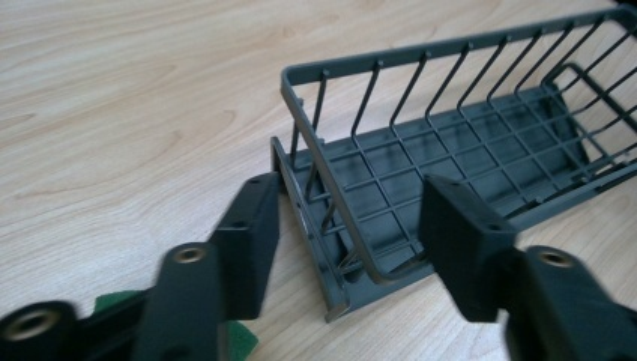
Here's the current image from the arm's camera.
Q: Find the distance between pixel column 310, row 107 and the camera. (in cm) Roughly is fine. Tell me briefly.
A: Seen from the camera, pixel column 310, row 107 lies at a depth of 26 centimetres.
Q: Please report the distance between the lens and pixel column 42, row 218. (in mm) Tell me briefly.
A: The depth of pixel column 42, row 218 is 188 millimetres.
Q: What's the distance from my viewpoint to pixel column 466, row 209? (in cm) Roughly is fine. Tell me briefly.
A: From where the picture was taken, pixel column 466, row 209 is about 8 centimetres away.
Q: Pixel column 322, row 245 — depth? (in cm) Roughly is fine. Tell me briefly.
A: The z-distance from the camera to pixel column 322, row 245 is 17 centimetres.
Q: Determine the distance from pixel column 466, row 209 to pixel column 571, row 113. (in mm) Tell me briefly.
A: The distance separating pixel column 466, row 209 and pixel column 571, row 113 is roughly 224 millimetres.
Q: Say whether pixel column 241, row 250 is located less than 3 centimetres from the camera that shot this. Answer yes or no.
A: No
